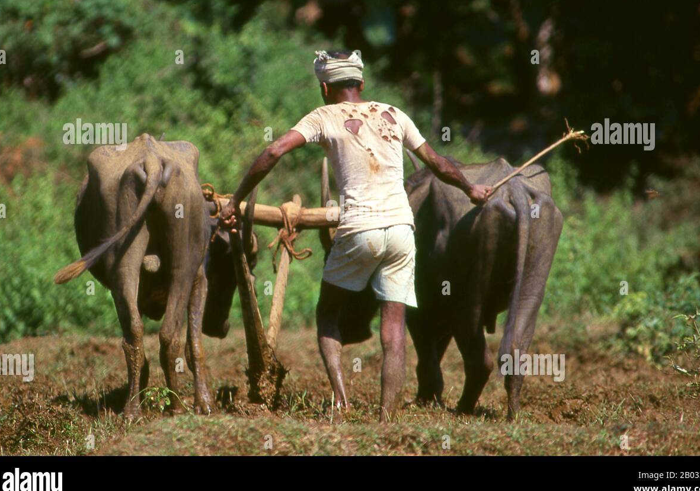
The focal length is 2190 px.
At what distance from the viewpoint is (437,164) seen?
1265 cm

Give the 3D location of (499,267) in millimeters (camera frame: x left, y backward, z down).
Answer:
(-922, -13442, 135)

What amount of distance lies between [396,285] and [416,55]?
23707 mm

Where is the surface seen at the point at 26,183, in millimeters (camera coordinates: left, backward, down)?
(3540, -23964, -682)

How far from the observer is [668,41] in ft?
94.8

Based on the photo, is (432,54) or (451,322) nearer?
(451,322)

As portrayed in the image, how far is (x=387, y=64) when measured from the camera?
1389 inches

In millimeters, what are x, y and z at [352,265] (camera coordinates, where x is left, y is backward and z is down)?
(-14, -12446, 115)

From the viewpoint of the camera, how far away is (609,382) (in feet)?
52.9

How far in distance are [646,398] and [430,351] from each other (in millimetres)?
1488

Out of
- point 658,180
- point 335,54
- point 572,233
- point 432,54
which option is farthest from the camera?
point 432,54

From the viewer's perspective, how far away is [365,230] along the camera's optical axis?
12.1 meters

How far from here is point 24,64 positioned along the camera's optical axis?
2890cm

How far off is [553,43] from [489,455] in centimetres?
2204

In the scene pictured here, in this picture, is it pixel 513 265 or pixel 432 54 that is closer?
pixel 513 265

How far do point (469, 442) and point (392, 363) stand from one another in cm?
138

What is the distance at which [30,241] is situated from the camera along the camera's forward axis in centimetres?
2137

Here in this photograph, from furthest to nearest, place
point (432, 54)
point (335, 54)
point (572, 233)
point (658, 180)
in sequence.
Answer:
point (432, 54)
point (658, 180)
point (572, 233)
point (335, 54)

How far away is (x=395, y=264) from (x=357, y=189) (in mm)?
540

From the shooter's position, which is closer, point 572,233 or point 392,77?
point 572,233

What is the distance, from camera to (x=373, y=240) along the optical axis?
12.1 metres

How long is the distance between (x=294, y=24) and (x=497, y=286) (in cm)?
2171

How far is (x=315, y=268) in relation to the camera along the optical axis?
23.5 m
